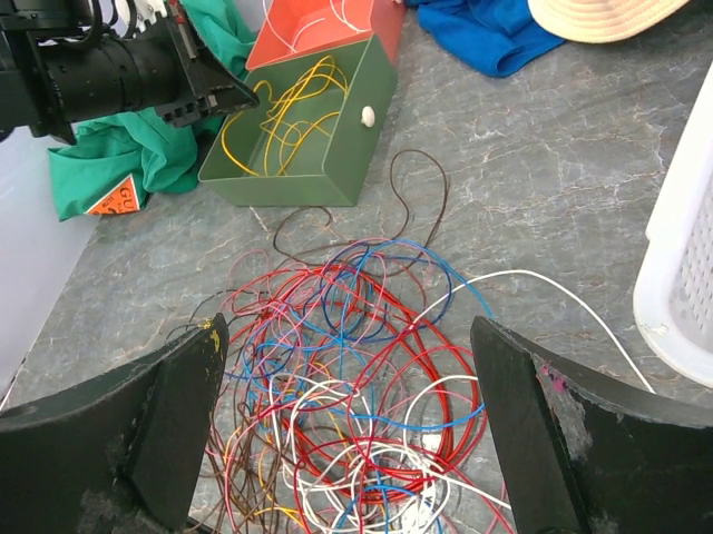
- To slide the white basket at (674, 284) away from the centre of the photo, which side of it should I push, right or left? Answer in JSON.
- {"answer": "left"}
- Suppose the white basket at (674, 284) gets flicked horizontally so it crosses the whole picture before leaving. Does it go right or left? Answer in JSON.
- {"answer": "left"}
